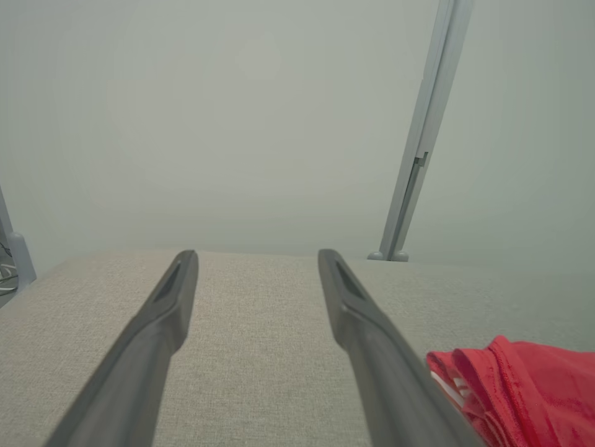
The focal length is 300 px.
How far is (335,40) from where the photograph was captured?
664 mm

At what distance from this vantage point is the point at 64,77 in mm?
626

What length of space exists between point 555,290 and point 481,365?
364mm

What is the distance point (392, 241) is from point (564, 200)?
1.512 ft

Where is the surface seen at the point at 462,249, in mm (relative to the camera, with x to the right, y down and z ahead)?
(461, 74, 887)

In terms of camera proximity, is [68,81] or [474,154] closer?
[68,81]

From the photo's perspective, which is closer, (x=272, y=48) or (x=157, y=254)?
(x=157, y=254)

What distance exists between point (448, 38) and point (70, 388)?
0.883m

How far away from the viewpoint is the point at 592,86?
74.5cm

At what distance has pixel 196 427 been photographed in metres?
0.219

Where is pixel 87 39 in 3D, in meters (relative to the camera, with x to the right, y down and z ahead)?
(-0.452, -0.400, 0.605)

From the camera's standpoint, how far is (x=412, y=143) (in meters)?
0.763

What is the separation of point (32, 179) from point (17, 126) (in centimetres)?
12.9

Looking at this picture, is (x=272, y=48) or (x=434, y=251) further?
(x=434, y=251)

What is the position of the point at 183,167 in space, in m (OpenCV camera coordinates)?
(-0.283, -0.139, 0.729)

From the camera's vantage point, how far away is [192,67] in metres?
0.653

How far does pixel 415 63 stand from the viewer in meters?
0.697

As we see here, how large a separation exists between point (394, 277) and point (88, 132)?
0.741 m

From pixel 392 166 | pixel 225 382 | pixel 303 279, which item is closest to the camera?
pixel 225 382

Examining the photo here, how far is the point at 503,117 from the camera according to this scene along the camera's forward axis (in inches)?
29.88

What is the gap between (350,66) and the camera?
68.6 cm

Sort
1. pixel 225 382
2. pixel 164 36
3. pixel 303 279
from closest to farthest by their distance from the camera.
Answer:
pixel 225 382 < pixel 303 279 < pixel 164 36

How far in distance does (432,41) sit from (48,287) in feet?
2.800
